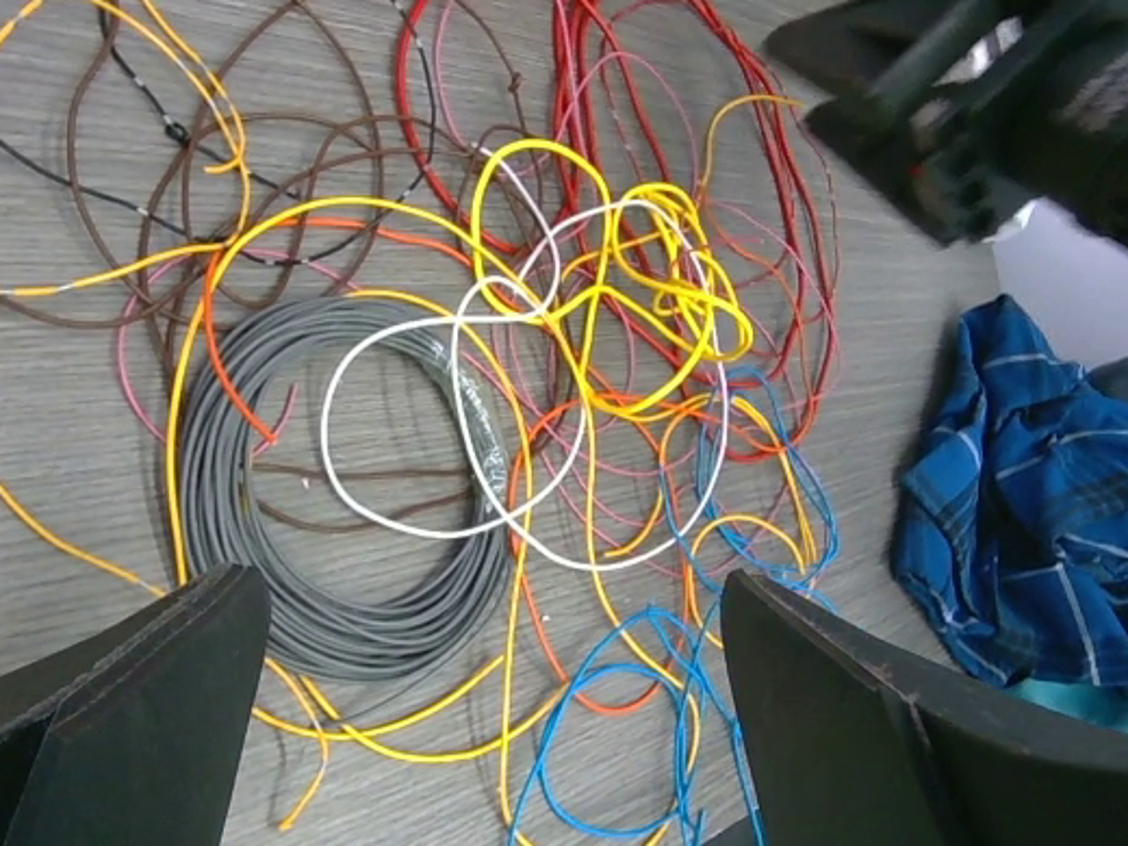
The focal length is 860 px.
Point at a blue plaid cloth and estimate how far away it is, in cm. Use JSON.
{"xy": [1046, 552], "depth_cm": 48.9}
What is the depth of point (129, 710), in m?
0.094
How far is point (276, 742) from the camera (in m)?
0.248
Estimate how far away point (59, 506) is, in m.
0.221
